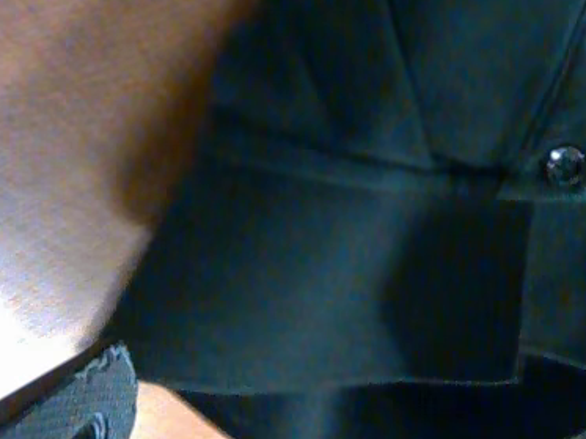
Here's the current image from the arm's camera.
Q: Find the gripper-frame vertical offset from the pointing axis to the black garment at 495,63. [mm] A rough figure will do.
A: 43 mm up
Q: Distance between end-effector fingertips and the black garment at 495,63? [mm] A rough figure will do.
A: 77 mm
